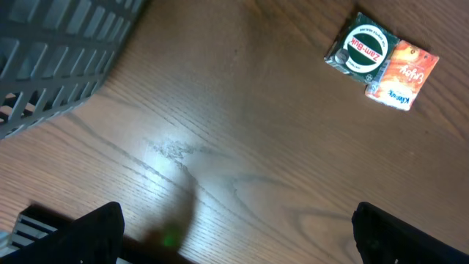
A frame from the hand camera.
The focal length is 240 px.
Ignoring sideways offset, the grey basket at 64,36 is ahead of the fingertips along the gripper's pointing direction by 10.5 cm.
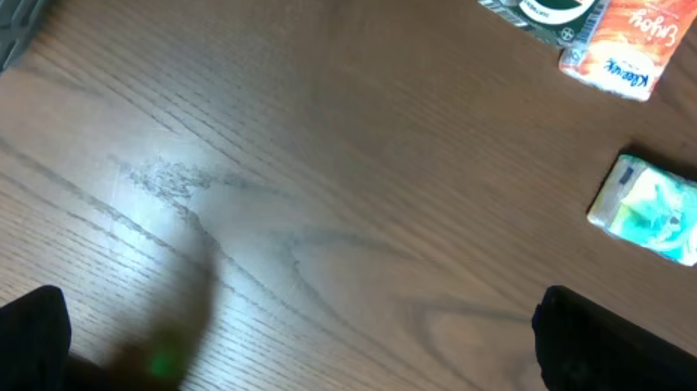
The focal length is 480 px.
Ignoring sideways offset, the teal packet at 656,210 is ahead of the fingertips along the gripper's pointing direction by 19.6 cm.
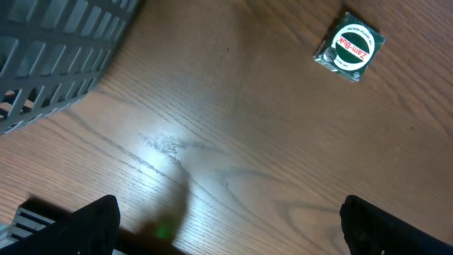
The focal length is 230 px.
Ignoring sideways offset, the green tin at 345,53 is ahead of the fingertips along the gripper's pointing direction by 23.0 cm.
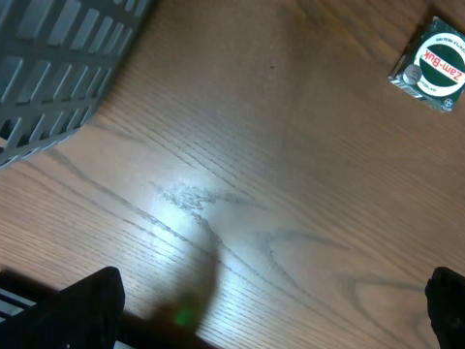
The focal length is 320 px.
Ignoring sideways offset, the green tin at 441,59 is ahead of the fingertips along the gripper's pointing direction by 23.3 cm.
